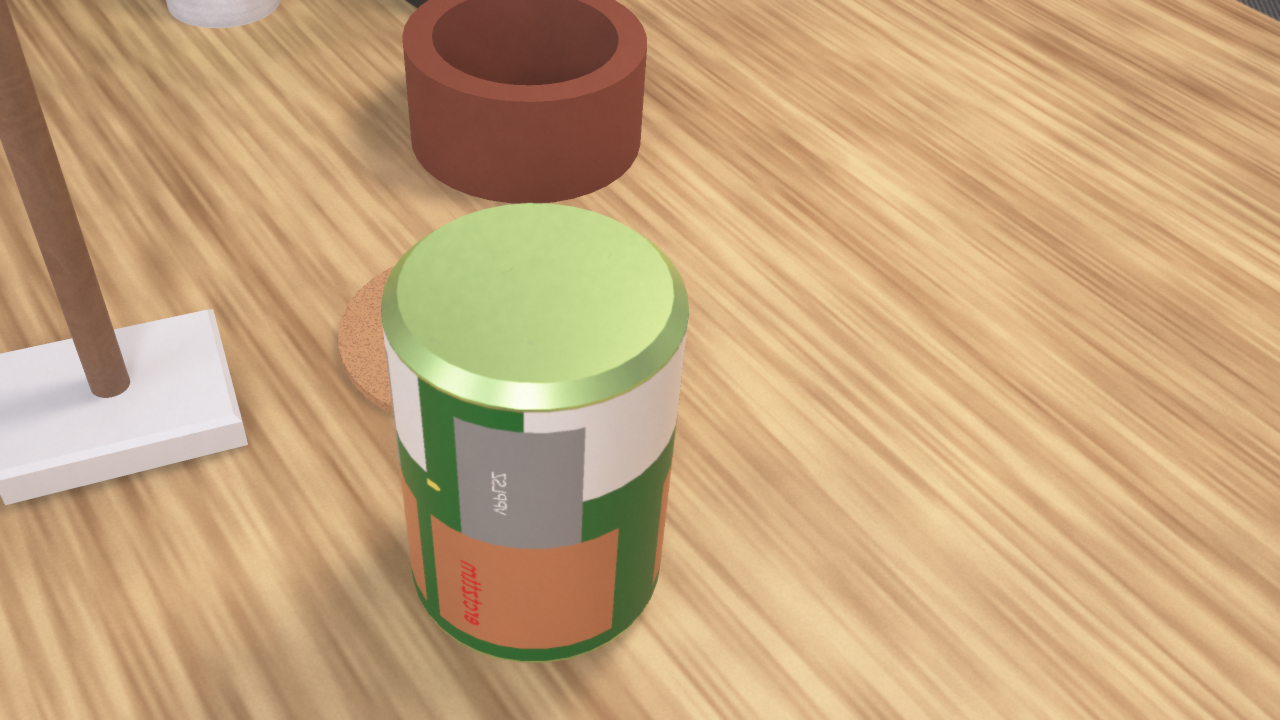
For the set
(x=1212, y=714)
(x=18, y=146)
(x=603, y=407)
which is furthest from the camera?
(x=1212, y=714)

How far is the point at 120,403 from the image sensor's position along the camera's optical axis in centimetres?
38.6

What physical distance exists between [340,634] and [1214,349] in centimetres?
33.0

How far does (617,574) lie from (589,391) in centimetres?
7.3

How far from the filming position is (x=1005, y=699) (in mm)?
345

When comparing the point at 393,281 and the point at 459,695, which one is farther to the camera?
the point at 459,695

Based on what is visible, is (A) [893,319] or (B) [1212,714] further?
(A) [893,319]

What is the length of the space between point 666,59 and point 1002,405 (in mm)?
251

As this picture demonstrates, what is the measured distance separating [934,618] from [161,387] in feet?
0.83

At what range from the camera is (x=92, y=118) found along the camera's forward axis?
1.717ft

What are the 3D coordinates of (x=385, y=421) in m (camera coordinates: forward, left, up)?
(0.407, 0.085, -0.020)

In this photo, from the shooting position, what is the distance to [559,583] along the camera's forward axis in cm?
31.5

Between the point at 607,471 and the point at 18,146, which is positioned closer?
the point at 607,471

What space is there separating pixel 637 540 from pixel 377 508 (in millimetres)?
100

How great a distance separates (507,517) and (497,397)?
40 millimetres

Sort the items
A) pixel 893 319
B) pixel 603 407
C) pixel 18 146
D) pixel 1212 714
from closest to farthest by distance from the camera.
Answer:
pixel 603 407, pixel 18 146, pixel 1212 714, pixel 893 319

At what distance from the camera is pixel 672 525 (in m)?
0.38

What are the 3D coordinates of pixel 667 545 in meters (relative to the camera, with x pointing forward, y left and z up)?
(0.377, -0.008, -0.057)

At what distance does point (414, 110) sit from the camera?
497 mm

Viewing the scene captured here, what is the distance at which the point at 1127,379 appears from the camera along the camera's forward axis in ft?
1.45

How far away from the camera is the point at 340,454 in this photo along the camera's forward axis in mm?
396

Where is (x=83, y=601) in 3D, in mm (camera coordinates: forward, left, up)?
(350, 159, -69)

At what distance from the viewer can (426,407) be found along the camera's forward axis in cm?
28.1
